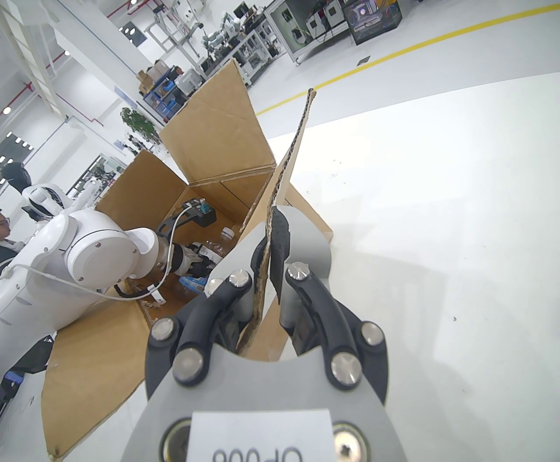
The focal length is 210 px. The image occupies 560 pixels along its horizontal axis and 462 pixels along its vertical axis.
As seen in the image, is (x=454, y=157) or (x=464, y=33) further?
(x=464, y=33)

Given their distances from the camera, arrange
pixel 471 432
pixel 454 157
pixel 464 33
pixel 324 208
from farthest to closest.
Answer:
pixel 464 33
pixel 324 208
pixel 454 157
pixel 471 432

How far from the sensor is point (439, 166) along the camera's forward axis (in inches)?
11.46

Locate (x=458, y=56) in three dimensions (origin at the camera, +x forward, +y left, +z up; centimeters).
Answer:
(121.5, -124.0, 111.1)

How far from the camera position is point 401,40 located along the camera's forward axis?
1740mm

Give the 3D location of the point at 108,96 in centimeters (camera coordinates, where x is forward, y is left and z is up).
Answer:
(579.5, 466.9, 374.1)

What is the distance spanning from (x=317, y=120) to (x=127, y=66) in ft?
19.39

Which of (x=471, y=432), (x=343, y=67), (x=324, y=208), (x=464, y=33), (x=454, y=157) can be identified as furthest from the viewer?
(x=343, y=67)

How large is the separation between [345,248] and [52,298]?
38.7 cm

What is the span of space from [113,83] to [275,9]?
4.47 m

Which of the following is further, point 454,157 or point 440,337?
point 454,157

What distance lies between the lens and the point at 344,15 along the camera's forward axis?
2.15m

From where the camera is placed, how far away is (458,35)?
131.1 centimetres

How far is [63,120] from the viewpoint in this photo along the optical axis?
558.5cm

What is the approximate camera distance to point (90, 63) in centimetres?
456.7

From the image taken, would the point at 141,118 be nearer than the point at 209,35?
No

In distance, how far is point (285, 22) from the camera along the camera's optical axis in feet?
9.49

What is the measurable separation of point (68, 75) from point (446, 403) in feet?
28.57

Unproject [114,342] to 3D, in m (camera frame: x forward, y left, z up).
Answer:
(0.232, 0.177, -0.133)

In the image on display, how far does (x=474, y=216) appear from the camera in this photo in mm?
231

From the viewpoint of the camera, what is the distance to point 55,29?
3.90m

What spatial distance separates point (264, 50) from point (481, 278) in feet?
19.85

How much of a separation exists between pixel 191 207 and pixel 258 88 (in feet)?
15.19
